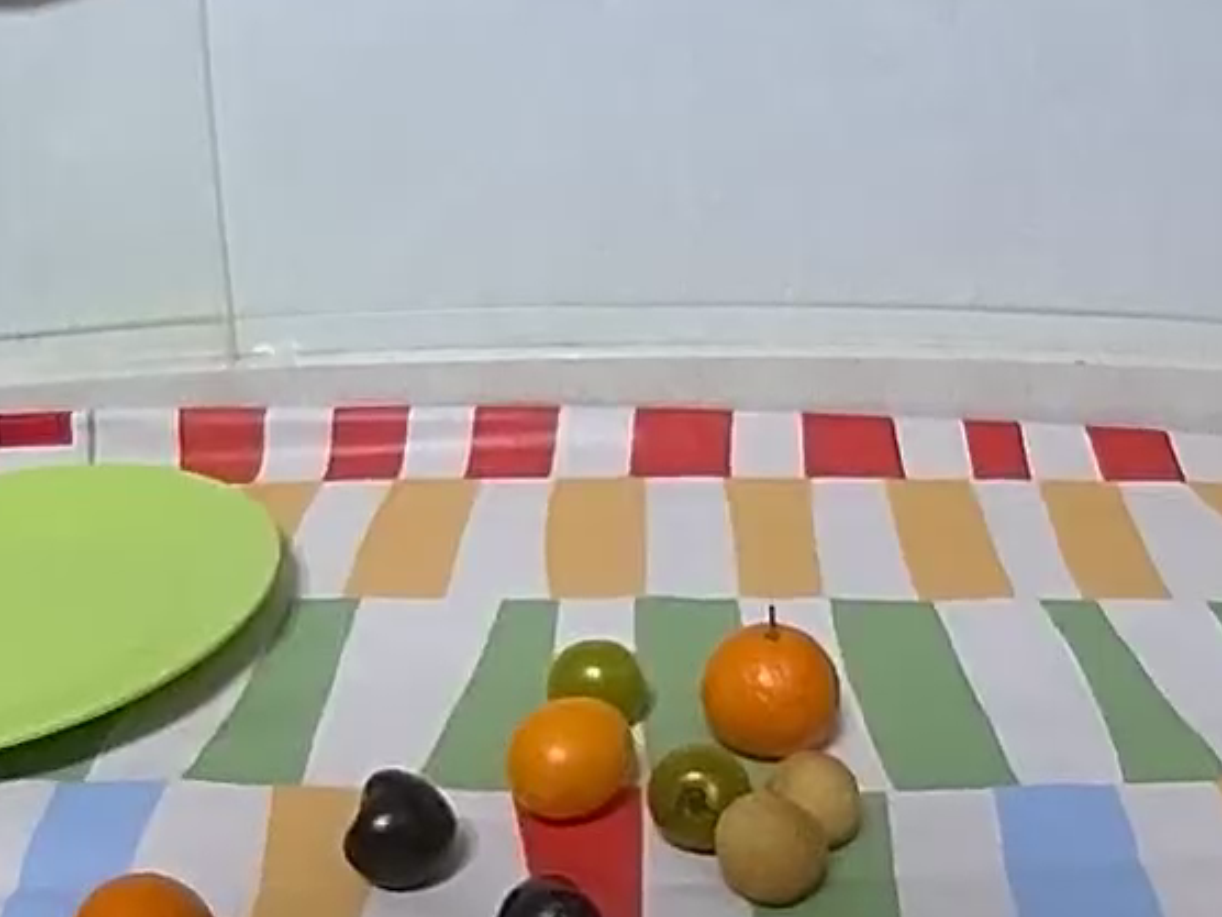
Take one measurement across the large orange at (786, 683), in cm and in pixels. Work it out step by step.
Physical span ≈ 4.0 cm
Edges: (705, 711), (834, 668)
Apparent span = √((834 − 705)² + (711 − 668)²) = 136 px
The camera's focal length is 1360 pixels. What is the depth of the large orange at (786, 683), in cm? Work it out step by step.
Distance from the camera = focal length × physical span ÷ apparent span = 1360 × 4.0 ÷ 136 = 40.0 cm
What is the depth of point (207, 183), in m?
0.57
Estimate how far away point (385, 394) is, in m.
0.60
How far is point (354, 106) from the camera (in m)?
0.55
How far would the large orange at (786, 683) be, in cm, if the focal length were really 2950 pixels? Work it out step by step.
Distance from the camera = focal length × physical span ÷ apparent span = 2950 × 4.0 ÷ 136 = 86.8 cm
